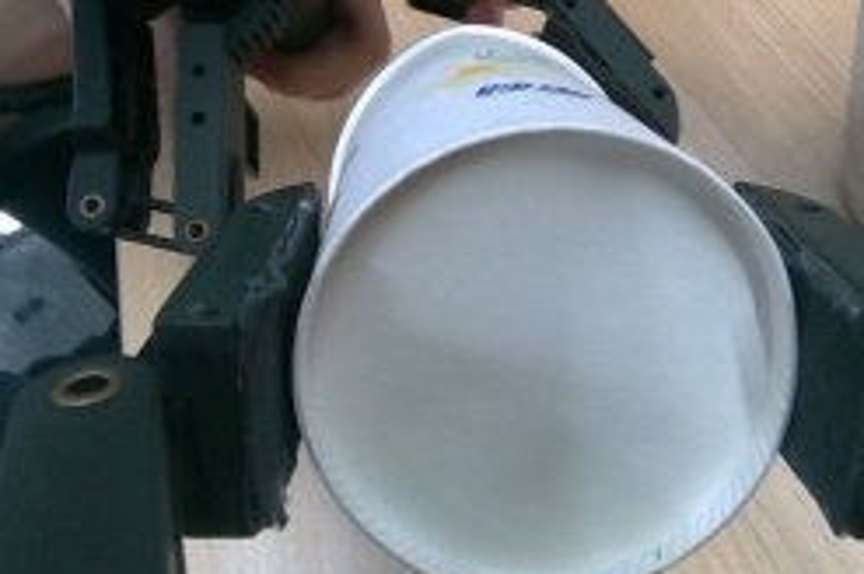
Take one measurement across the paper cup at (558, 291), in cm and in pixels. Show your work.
Real size ≈ 4.8 cm
Edge pixels: (369, 534), (670, 149)
Size in the image = √((670 − 369)² + (534 − 149)²) = 489 px
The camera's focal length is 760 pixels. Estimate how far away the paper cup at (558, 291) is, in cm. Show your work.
Distance = focal length × real size / size in the image = 760 × 4.8 / 489 = 7.5 cm
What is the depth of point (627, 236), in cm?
7.3
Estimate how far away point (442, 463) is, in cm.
7.8
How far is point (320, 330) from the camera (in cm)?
7.5
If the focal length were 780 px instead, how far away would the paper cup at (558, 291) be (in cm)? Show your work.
Distance = focal length × real size / size in the image = 780 × 4.8 / 489 = 7.7 cm
